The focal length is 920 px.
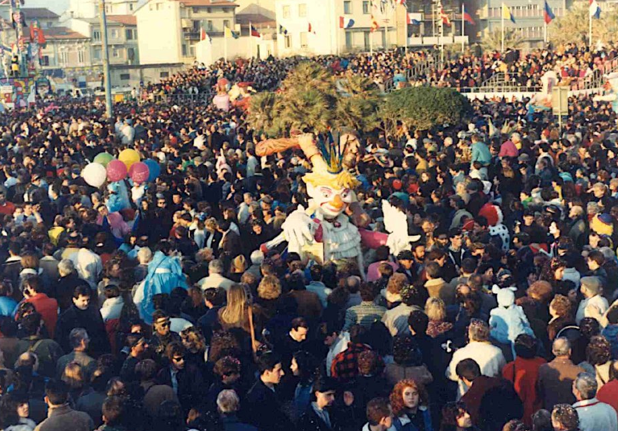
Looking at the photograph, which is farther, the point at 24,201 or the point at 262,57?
the point at 262,57

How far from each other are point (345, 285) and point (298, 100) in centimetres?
561

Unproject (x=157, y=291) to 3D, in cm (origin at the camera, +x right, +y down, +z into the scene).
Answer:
(-135, 68, 820)

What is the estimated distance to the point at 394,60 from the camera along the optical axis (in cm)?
4329

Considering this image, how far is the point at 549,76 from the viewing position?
3132 cm

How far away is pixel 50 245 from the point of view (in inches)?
363

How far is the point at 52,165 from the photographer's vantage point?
50.1 ft

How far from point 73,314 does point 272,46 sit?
6049 centimetres

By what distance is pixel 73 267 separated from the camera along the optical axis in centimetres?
836

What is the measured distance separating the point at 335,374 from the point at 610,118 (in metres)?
15.8

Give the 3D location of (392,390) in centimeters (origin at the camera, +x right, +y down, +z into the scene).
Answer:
(53, 111, 581)

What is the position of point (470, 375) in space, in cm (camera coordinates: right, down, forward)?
(104, 103, 590)

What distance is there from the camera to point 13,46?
171 feet

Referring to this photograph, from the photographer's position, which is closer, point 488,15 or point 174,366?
point 174,366

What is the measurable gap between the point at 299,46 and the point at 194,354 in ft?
194

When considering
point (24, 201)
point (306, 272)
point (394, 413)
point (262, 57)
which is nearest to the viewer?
point (394, 413)

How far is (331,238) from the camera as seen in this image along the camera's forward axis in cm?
984

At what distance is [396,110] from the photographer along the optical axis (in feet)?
68.9

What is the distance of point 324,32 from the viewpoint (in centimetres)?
6312

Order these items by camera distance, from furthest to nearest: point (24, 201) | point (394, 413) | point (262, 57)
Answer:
point (262, 57) > point (24, 201) > point (394, 413)

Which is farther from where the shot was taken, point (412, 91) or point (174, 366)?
point (412, 91)

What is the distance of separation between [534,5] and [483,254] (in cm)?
6871

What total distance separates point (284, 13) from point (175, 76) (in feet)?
56.6
